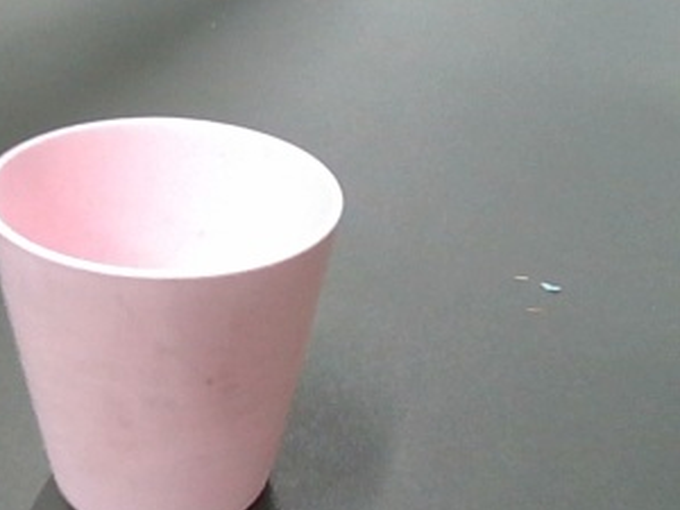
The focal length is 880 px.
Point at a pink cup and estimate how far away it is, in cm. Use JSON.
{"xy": [159, 243], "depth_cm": 22.4}
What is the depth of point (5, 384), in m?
0.26
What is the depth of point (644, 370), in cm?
28.3
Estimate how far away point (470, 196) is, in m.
0.39
